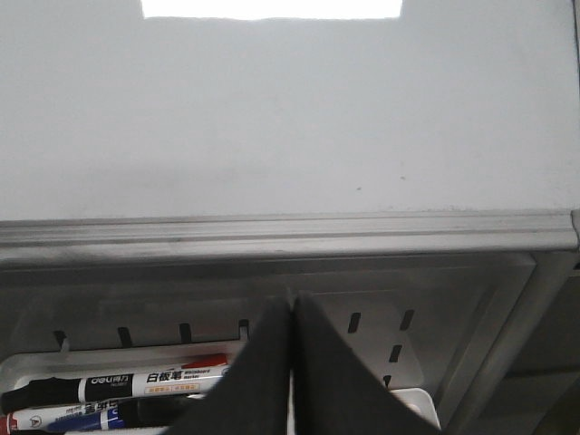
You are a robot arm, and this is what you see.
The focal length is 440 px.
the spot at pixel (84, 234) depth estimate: 18.7 centimeters
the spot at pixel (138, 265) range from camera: 18.9 centimeters
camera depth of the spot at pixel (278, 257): 19.5 centimeters
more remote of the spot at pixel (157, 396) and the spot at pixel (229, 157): the spot at pixel (157, 396)
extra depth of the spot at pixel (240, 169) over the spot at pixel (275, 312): 9.5 centimeters
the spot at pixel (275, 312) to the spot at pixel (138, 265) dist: 10.8 centimeters
